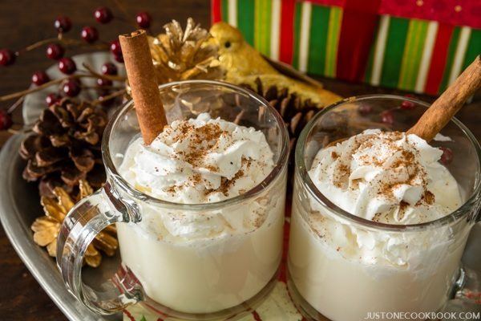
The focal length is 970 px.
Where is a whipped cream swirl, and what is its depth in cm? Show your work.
Location: (201, 179)
Endpoints: (121, 174), (283, 197)
Span in pixels = sqrt((283 - 121)^2 + (197 - 174)^2) = 164 px
Physical span ≈ 6.8 cm
Depth = focal length * physical span / span in pixels = 970 * 6.8 / 164 = 40.2 cm
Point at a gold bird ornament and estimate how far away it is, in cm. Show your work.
Location: (260, 68)
Endpoints: (212, 39), (330, 103)
Span in pixels = sqrt((330 - 212)^2 + (103 - 39)^2) = 134 px
Physical span ≈ 7.3 cm
Depth = focal length * physical span / span in pixels = 970 * 7.3 / 134 = 52.8 cm
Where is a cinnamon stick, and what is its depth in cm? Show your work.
Location: (143, 84)
Endpoints: (132, 32), (153, 140)
Span in pixels = sqrt((153 - 132)^2 + (140 - 32)^2) = 110 px
Physical span ≈ 4.7 cm
Depth = focal length * physical span / span in pixels = 970 * 4.7 / 110 = 41.4 cm
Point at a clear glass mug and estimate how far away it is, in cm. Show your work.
Location: (180, 258)
Endpoints: (110, 313), (267, 103)
Span in pixels = sqrt((267 - 110)^2 + (313 - 103)^2) = 262 px
Physical span ≈ 11.3 cm
Depth = focal length * physical span / span in pixels = 970 * 11.3 / 262 = 41.8 cm
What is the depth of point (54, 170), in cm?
49.9
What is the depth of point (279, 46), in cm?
60.5
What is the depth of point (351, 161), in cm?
41.3
